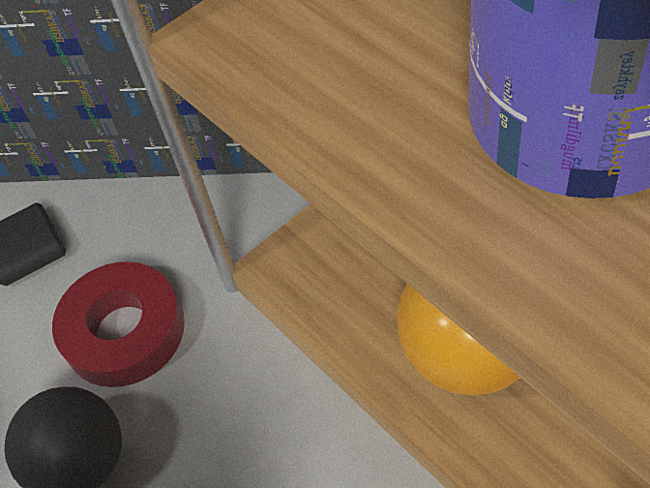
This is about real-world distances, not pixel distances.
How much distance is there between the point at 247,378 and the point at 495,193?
0.232 meters

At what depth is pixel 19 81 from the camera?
0.518 metres

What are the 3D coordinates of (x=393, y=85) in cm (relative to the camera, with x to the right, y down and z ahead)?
(2.6, -6.1, 34.5)

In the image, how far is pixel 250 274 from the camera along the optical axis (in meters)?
0.516

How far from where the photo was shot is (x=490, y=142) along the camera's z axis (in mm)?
307

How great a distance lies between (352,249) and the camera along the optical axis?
1.700 ft

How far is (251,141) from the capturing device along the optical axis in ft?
1.136

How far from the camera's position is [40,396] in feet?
1.475

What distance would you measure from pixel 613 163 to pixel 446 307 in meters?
0.071

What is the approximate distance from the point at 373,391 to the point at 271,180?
170 mm

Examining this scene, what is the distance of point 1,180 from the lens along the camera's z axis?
59.7 centimetres

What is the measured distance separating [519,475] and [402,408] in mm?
67

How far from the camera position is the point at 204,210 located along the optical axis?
1.524 feet

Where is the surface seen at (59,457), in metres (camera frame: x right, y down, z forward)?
(-0.126, 0.101, 0.431)

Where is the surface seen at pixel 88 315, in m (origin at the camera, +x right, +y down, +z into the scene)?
(-0.134, 0.040, 0.514)

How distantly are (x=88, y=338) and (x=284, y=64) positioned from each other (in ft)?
0.729

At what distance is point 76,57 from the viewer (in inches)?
19.69
